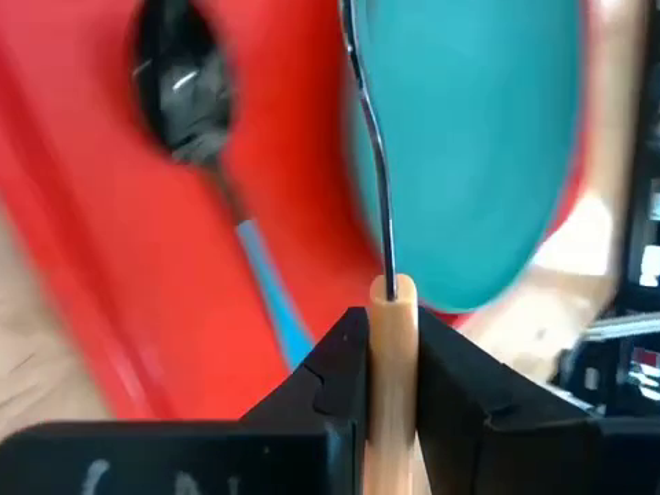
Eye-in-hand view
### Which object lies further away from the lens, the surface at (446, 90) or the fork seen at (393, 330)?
The surface at (446, 90).

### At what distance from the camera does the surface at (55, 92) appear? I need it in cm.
14.3 cm.

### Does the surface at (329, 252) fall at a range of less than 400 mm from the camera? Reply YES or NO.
YES.

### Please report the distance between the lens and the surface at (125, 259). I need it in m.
0.167 m.

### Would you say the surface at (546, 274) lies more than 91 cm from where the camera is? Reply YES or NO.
NO.

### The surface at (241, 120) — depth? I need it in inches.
7.6 in.

